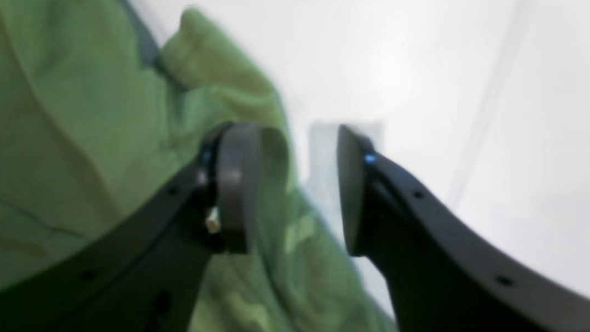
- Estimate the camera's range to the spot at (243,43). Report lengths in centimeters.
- Around 15.0 centimeters.
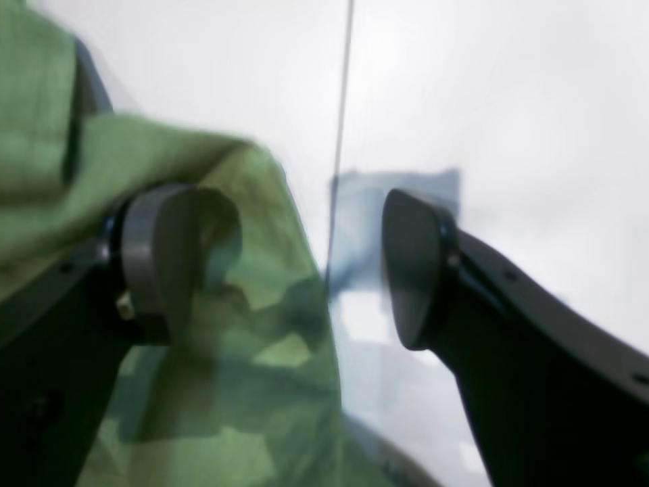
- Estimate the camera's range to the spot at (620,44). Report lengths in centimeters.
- Around 9.7 centimeters.
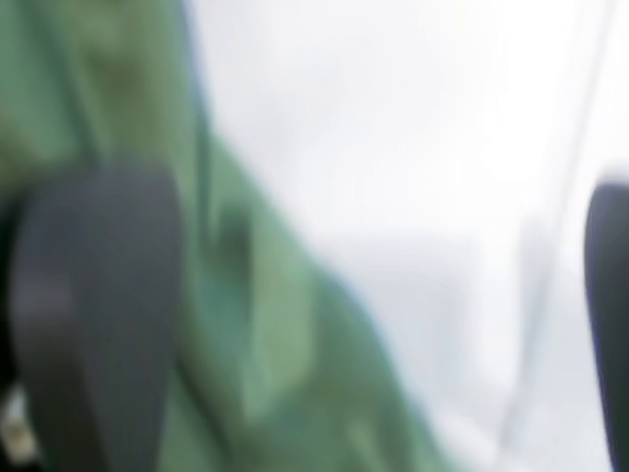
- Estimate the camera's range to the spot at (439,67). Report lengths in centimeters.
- Around 17.2 centimeters.
